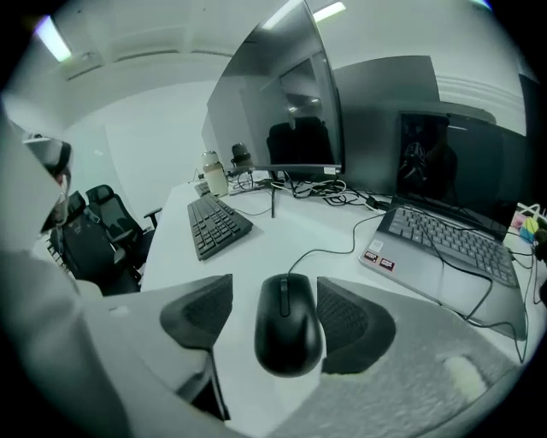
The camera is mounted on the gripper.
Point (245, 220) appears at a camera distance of 28 centimeters.
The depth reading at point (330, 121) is 16 centimeters.
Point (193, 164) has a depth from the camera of 193 centimeters.
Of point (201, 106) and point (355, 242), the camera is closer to point (355, 242).
